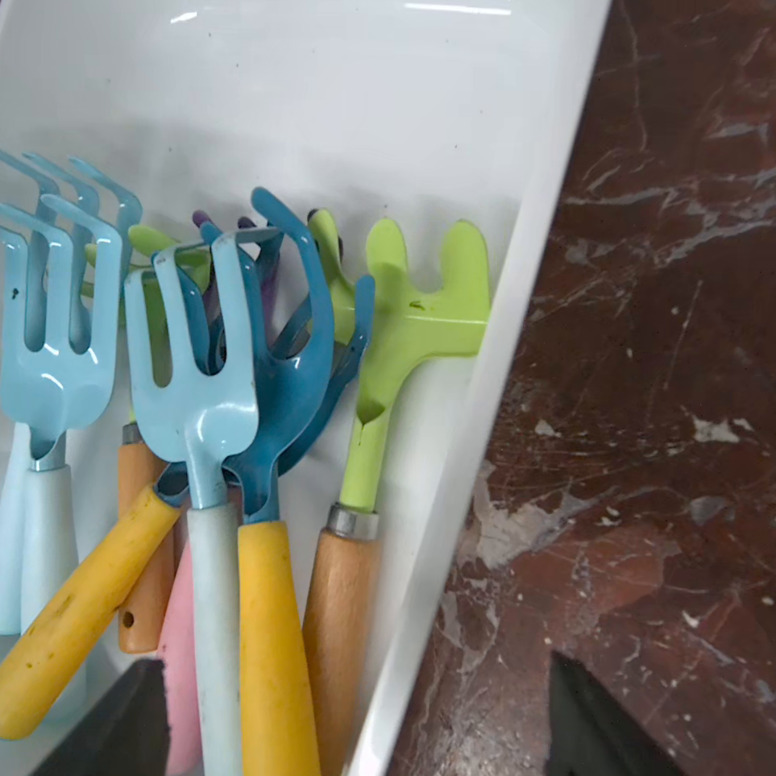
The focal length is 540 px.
To grasp the pink handle @ column 177, row 638, the jaws have to slide left.
Moving straight along its axis, the tool tip reaches the level of the yellow handle @ column 43, row 661 after 67 millimetres.
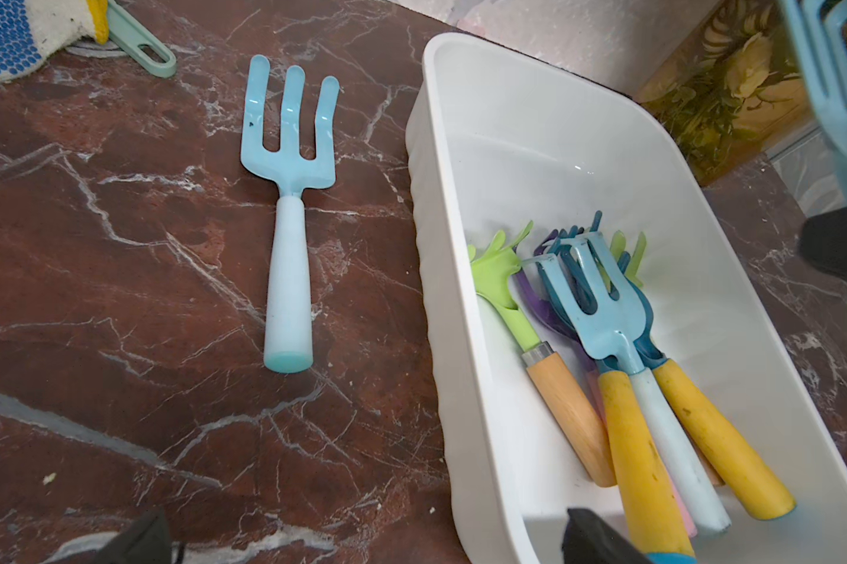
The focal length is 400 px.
To grasp the wooden handle @ column 764, row 496, the jaws have to slide right.
Moving straight along its axis, the tool tip reaches the level of the wooden handle @ column 764, row 496 after 104 millimetres.
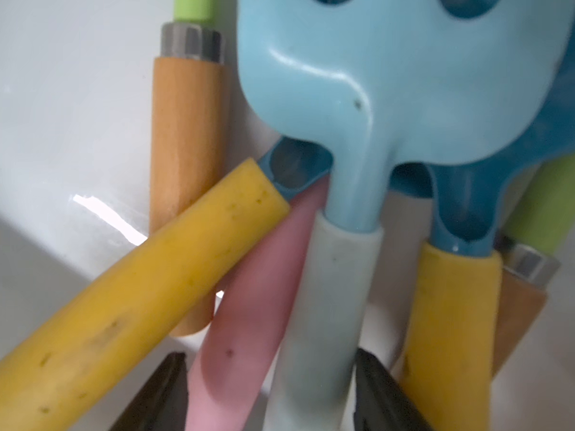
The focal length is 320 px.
To grasp the yellow handle @ column 27, row 400, the jaws have to slide left.
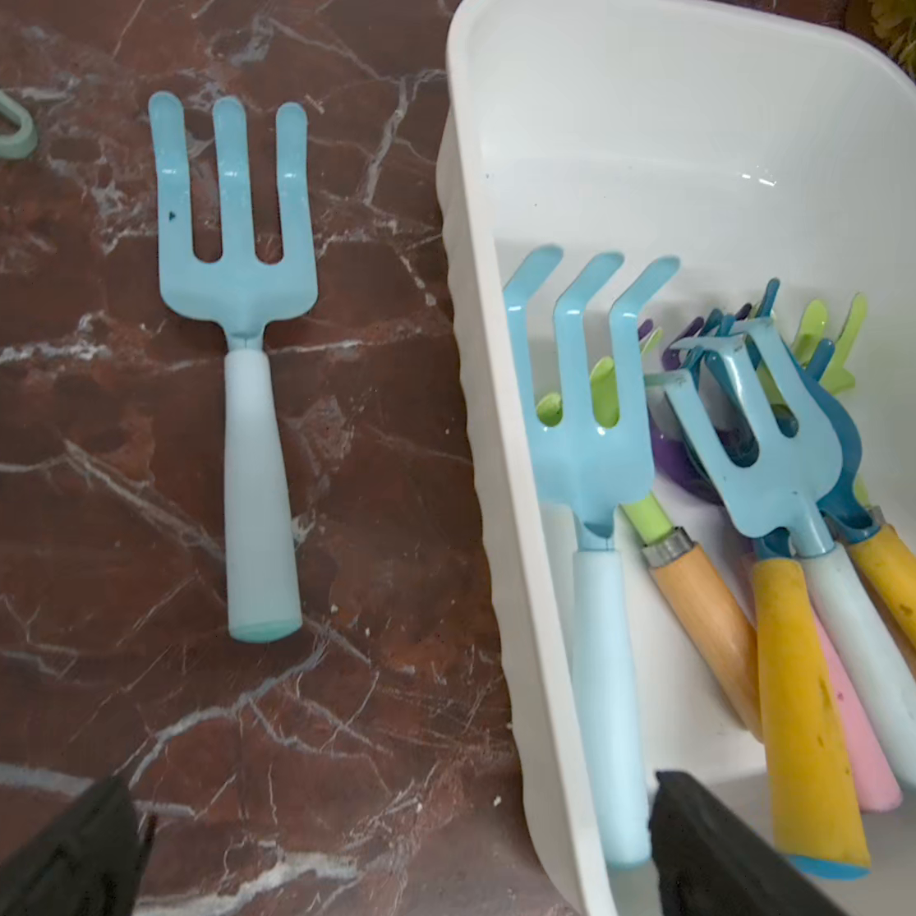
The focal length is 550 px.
To grasp the wooden handle @ column 704, row 604, the jaws have to slide right.
